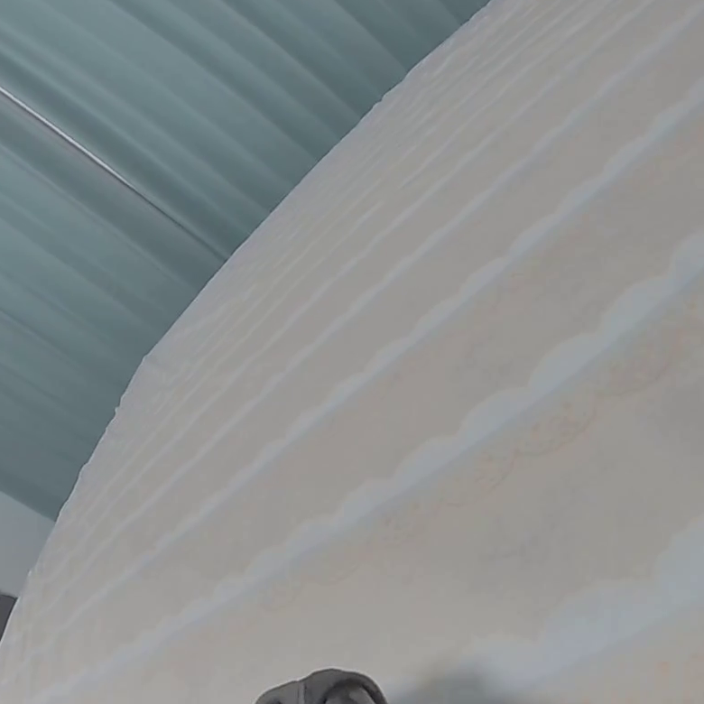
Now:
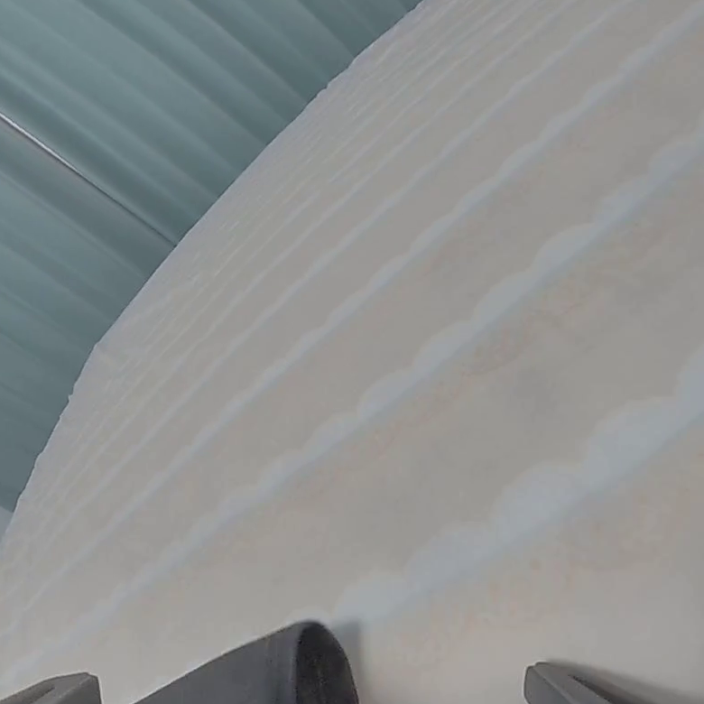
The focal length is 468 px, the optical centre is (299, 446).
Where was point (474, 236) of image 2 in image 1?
[587, 236]
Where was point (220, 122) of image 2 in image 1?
[270, 135]
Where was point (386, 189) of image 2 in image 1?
[467, 190]
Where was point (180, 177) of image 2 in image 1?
[229, 191]
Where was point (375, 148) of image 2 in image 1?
[446, 150]
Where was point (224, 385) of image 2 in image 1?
[287, 401]
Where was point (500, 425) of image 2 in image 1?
[656, 458]
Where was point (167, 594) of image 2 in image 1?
[222, 635]
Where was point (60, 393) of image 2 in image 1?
[106, 404]
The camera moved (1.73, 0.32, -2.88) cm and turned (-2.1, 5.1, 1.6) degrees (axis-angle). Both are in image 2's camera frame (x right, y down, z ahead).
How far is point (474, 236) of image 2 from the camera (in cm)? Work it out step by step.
In image 1: (587, 236)
Lens distortion: too large to triangulate
Estimated depth ≈ 18.7 cm
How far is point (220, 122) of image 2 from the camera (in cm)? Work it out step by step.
In image 1: (270, 135)
Lens distortion: too large to triangulate
Estimated depth ≈ 118.1 cm
